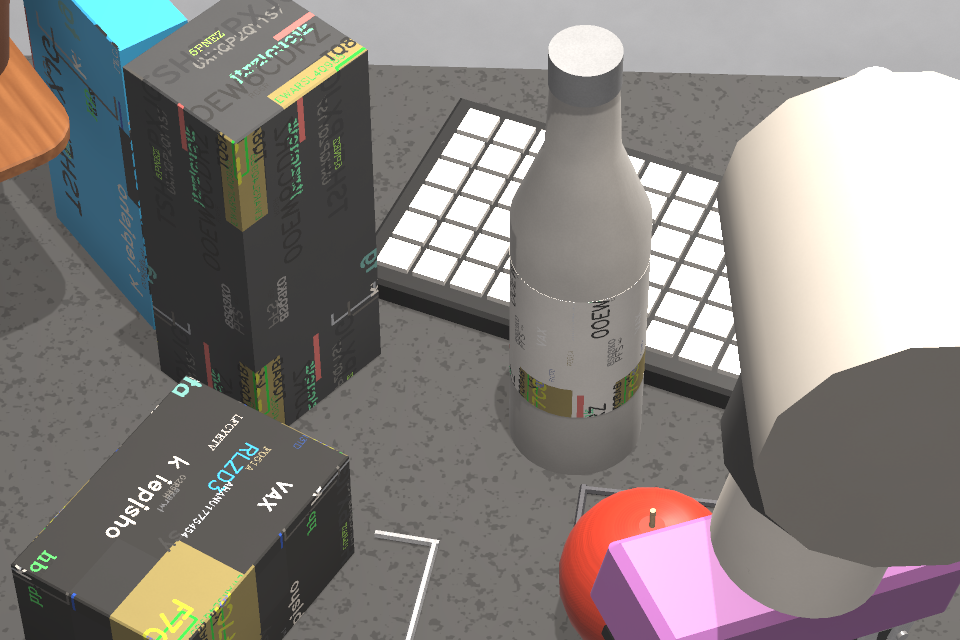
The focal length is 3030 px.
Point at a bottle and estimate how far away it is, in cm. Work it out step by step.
Location: (579, 271)
Edges: (510, 249), (650, 250)
Size in the image = √((650 − 510)² + (250 − 249)²) = 140 px
Real size ≈ 5.9 cm
Depth = focal length × real size ÷ size in the image = 3030 × 5.9 ÷ 140 = 127.7 cm
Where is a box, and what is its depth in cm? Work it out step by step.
Location: (258, 203)
Edges: (142, 217), (374, 207)
Size in the image = √((374 − 142)² + (217 − 207)²) = 232 px
Real size ≈ 10.1 cm
Depth = focal length × real size ÷ size in the image = 3030 × 10.1 ÷ 232 = 131.9 cm
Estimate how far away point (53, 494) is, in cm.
135.1
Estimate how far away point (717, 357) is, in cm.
138.4
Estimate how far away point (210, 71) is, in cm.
125.3
